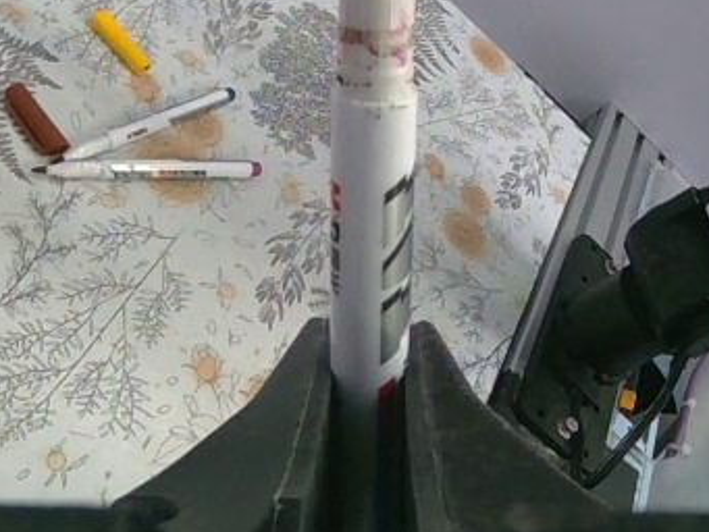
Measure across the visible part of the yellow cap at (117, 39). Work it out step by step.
True size ≈ 4.5 cm
Edges: (95, 13), (147, 73)
Apparent size = sqrt((147 - 95)^2 + (73 - 13)^2) = 79 px
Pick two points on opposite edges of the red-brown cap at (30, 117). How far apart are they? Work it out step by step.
True size ≈ 4.3 cm
Edges: (9, 88), (58, 155)
Apparent size = sqrt((58 - 9)^2 + (155 - 88)^2) = 83 px
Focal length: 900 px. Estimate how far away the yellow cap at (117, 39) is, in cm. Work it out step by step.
Depth = focal length * true size / apparent size = 900 * 4.5 / 79 = 51.3 cm
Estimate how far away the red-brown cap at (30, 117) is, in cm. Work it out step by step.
Depth = focal length * true size / apparent size = 900 * 4.3 / 83 = 46.6 cm
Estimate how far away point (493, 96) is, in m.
0.748
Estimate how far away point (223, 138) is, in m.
0.535
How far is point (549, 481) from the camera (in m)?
0.079
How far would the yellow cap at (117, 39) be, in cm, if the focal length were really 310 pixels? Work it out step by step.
Depth = focal length * true size / apparent size = 310 * 4.5 / 79 = 17.7 cm
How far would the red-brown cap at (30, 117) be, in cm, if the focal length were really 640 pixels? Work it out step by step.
Depth = focal length * true size / apparent size = 640 * 4.3 / 83 = 33.2 cm
